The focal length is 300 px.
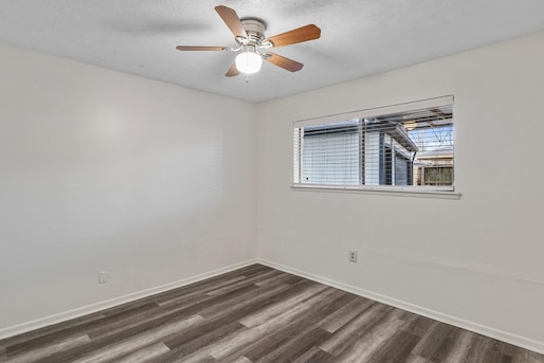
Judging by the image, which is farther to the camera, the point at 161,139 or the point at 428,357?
the point at 161,139

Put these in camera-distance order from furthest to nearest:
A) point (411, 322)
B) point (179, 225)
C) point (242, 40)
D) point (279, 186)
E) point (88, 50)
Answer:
point (279, 186), point (179, 225), point (411, 322), point (88, 50), point (242, 40)

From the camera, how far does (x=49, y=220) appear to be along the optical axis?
8.18ft

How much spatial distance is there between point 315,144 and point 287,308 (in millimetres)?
2054

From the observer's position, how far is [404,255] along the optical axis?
10.2 feet

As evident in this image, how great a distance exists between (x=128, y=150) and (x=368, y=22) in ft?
8.22

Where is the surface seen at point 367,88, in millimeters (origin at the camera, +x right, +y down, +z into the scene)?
(1034, -1024, 3346)

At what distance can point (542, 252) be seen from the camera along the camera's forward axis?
2443 mm

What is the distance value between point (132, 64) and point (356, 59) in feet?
6.98

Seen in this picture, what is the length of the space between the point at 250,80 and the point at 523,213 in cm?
274

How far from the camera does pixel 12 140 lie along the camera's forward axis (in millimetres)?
2276

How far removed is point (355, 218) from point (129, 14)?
9.56 ft

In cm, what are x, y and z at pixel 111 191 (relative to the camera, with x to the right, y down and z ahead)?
(-165, 10, 290)

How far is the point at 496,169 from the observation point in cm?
260

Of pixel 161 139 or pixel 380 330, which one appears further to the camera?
pixel 161 139

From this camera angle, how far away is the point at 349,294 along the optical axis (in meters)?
3.44

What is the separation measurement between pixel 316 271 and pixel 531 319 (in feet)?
6.46

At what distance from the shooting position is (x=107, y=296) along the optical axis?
2893mm

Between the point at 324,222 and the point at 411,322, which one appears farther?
the point at 324,222

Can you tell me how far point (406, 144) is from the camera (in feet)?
10.6

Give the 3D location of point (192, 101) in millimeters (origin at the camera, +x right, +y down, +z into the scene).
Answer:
(-1010, -1007, 3615)

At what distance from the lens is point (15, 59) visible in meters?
2.27

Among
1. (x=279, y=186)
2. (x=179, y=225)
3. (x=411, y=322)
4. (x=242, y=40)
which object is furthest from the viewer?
(x=279, y=186)
